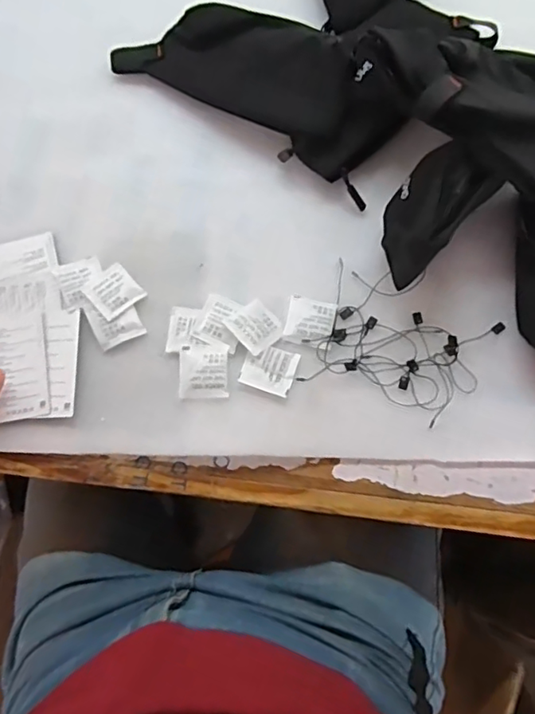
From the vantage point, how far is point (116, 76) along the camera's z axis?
54.2 cm

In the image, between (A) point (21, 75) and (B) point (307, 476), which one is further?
(A) point (21, 75)

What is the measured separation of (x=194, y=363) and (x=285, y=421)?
0.09 m

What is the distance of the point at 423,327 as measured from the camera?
468mm

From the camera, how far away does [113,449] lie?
0.46 metres

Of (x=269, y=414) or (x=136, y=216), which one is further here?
(x=136, y=216)

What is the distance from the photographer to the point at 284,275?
0.49 meters

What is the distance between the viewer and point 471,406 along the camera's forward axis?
455 mm

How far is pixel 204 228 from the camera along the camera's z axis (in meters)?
0.50

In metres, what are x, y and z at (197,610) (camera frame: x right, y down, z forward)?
(-0.053, 0.193, 0.432)

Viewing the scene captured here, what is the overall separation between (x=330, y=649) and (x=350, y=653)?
19 millimetres

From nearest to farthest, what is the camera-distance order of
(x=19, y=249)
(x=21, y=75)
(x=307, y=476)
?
(x=307, y=476)
(x=19, y=249)
(x=21, y=75)

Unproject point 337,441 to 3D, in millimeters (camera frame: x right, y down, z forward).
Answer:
(56, 68, 453)

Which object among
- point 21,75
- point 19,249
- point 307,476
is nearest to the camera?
point 307,476

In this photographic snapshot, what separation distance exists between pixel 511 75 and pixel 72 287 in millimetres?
415

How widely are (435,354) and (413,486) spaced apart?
0.11 m

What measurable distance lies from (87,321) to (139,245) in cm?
8.6

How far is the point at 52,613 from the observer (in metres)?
0.48

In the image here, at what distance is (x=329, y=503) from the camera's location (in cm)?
44.6

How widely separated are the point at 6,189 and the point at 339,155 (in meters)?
0.30

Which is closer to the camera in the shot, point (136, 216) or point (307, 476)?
point (307, 476)

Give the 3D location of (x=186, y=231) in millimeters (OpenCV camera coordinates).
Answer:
(-72, -111, 502)

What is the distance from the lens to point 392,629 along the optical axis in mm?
468
